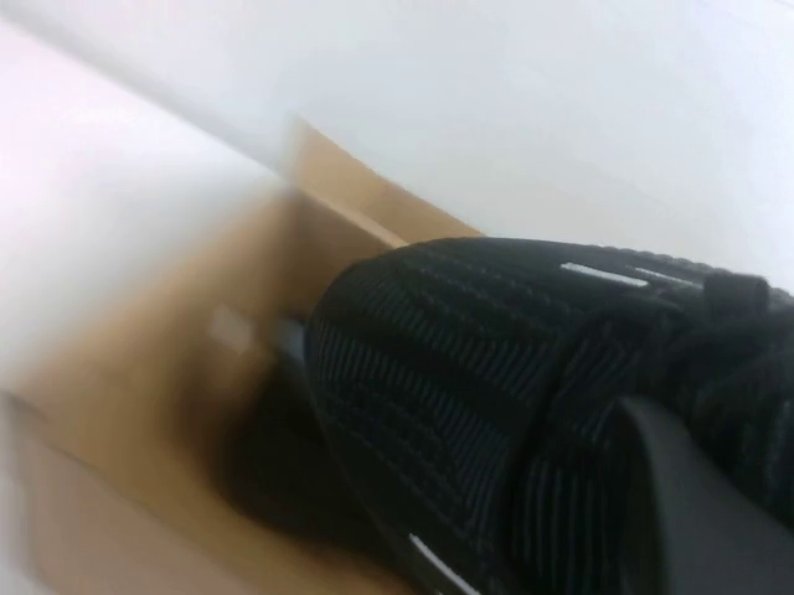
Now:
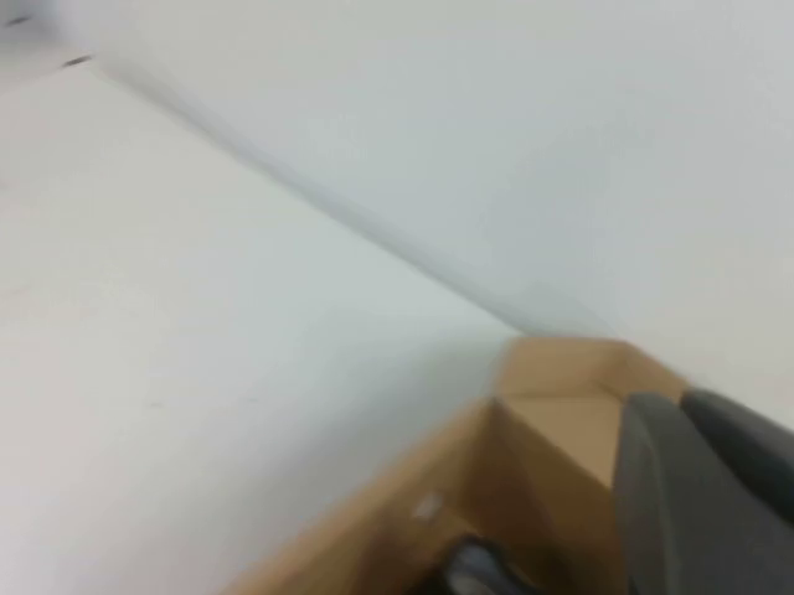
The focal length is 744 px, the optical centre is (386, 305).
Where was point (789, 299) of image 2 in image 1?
[551, 133]
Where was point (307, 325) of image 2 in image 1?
[70, 174]
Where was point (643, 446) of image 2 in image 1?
on the gripper
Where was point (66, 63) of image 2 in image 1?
out of view
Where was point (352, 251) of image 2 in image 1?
[120, 111]
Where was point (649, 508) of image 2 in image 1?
on the gripper
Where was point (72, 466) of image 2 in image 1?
out of view
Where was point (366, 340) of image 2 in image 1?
[141, 192]
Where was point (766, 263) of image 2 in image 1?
[533, 97]
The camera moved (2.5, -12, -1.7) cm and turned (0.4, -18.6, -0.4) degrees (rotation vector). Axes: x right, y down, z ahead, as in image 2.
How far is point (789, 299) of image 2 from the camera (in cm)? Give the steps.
Match in image 1: (551, 133)
Lens distortion: small
With the camera's turn undone = (551, 133) rotated by (-0.4, 18.6, 0.4) degrees = (836, 117)
Shift in y = 117 - 299 = -182 px
Pixels from centre = 117 - 305 = -188 px
Depth = (focal length * move down - pixels from centre * move ahead) / shift = (744 * (-12) - (-188) * (-1.7)) / (-182) = (-8928 - 319.6) / (-182) = -9247.6 / (-182) = 50.8 cm
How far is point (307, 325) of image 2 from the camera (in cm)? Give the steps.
Match in image 1: (70, 174)
Lens distortion: small
With the camera's turn undone = (70, 174) rotated by (-0.4, 18.6, 0.4) degrees = (330, 188)
Shift in y = 188 - 325 = -137 px
Pixels from centre = 188 - 305 = -117 px
Depth = (focal length * move down - pixels from centre * move ahead) / shift = (744 * (-12) - (-117) * (-1.7)) / (-137) = (-8928 - 198.9) / (-137) = -9126.9 / (-137) = 66.6 cm
